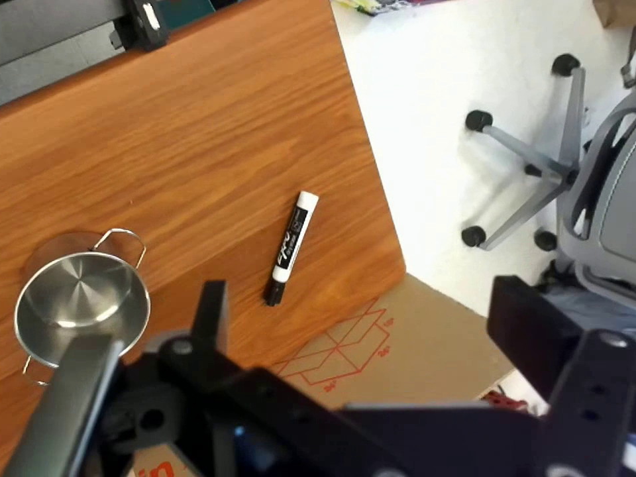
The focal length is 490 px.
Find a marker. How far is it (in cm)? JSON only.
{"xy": [291, 248], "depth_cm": 48.5}
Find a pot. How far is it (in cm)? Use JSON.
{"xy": [81, 305], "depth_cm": 42.3}
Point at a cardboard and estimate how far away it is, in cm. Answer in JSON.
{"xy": [423, 347], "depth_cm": 50.0}
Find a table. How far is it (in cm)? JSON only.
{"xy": [185, 159], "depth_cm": 42.8}
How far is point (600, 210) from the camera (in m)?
1.159
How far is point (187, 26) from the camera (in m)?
0.404
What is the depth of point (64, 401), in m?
0.094
